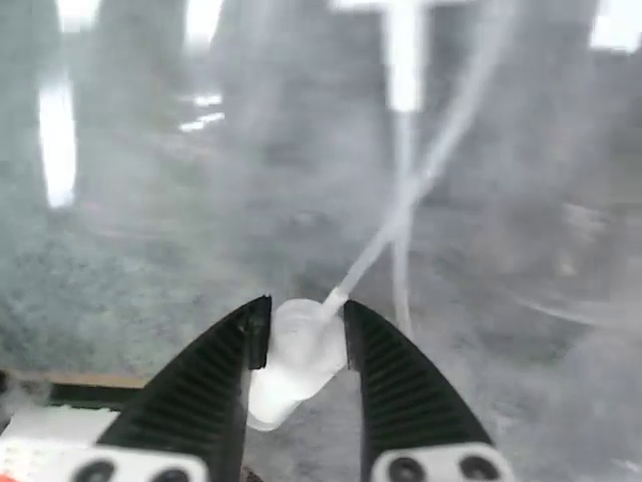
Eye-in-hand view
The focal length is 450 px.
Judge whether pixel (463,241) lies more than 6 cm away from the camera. Yes
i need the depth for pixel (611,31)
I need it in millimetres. 85 mm
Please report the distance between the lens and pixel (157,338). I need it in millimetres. 146 mm
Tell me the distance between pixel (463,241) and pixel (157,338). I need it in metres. 0.100 m
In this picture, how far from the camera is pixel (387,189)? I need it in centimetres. 10.9 cm
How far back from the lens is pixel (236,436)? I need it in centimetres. 9.2 cm
